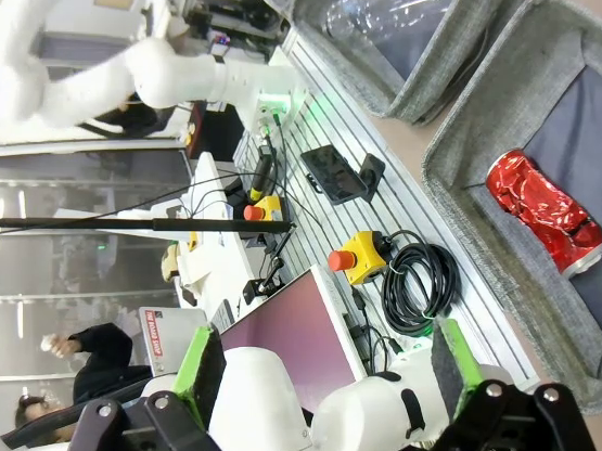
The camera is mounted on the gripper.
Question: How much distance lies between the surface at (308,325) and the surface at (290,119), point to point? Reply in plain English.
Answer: About 516 mm, straight-line.

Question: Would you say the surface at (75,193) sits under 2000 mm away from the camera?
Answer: no

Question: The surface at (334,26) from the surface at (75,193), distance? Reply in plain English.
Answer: I get 3306 mm.

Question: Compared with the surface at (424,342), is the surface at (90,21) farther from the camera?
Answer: yes

